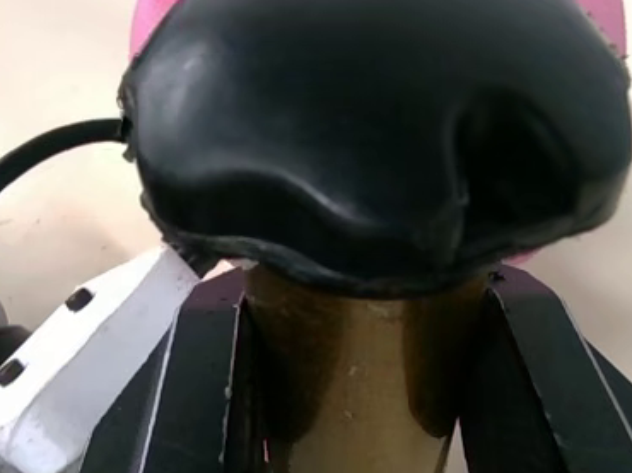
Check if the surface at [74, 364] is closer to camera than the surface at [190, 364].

nope

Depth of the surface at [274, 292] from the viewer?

7.0 cm

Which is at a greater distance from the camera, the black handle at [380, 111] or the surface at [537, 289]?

the surface at [537, 289]

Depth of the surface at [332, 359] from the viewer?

7.1 cm

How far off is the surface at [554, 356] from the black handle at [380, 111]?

3.2 cm

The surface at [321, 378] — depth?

7.4 cm

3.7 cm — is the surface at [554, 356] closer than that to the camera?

nope

